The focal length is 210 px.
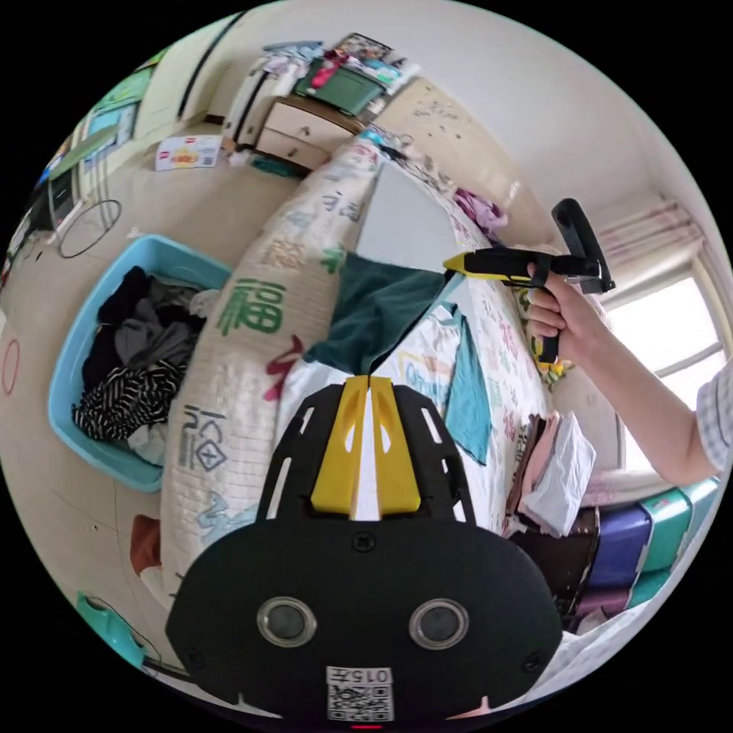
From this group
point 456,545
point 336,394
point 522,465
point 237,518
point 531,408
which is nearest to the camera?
point 456,545

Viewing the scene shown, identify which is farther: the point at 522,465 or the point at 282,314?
the point at 522,465

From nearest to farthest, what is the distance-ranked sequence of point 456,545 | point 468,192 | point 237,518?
point 456,545, point 237,518, point 468,192

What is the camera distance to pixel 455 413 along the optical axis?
16.92 inches

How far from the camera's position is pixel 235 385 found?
23.0 cm

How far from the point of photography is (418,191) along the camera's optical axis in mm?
810

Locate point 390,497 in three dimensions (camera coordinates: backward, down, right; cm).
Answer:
(-6.3, 4.0, 0.7)

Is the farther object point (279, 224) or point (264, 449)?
point (279, 224)

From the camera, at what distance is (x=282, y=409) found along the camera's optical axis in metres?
0.253

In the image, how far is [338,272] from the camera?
378 mm

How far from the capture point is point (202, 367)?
0.225 m

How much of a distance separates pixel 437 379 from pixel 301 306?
0.968ft

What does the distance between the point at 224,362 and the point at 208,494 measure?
15.9cm

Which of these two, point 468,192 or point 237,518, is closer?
point 237,518

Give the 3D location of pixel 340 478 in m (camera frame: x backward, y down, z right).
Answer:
(-0.068, 0.036, -0.010)

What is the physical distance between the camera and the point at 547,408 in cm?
124.3

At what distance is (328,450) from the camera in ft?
0.255

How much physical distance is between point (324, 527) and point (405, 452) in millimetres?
40

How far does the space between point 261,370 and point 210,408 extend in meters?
0.080

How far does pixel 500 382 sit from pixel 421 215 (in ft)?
2.296

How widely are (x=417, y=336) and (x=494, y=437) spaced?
389 millimetres

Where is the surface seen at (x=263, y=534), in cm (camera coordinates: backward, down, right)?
(-4.5, 4.4, -2.9)

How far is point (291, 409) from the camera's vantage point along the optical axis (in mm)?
258
